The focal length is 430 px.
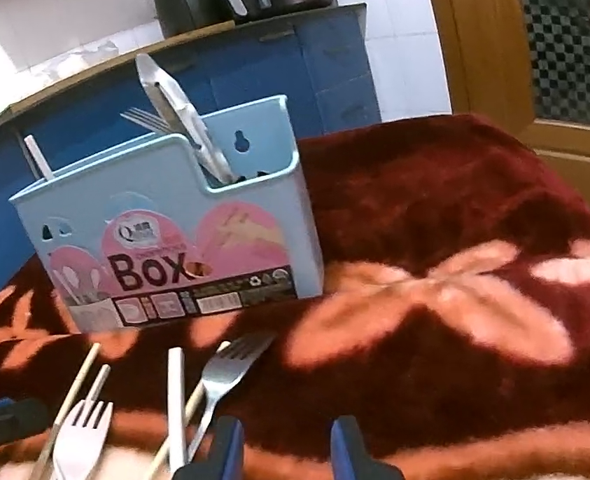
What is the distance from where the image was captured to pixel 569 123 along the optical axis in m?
1.18

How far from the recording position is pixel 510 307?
19.2 centimetres

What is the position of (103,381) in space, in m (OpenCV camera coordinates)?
(-0.111, 0.078, 0.220)

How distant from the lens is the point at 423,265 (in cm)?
27.5

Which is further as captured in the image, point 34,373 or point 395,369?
point 34,373

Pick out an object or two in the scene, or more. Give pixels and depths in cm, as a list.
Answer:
- utensils [177,409]: 17.6 cm
- white chopstick [36,157]: 28.0 cm

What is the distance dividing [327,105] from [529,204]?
1.16 metres

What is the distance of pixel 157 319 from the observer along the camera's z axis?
26.5 centimetres

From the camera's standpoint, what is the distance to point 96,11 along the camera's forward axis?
118.3cm

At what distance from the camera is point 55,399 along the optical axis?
0.717 ft

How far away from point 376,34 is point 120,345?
1.52 m

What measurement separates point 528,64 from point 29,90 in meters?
1.43

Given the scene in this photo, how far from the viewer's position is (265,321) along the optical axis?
0.771 ft

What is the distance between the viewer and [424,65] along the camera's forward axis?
4.623 ft

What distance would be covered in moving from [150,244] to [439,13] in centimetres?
141.1

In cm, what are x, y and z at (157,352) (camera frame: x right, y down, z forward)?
(-8.1, 6.3, 23.4)

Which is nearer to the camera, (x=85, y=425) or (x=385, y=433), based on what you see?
(x=385, y=433)

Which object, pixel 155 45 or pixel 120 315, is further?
pixel 155 45
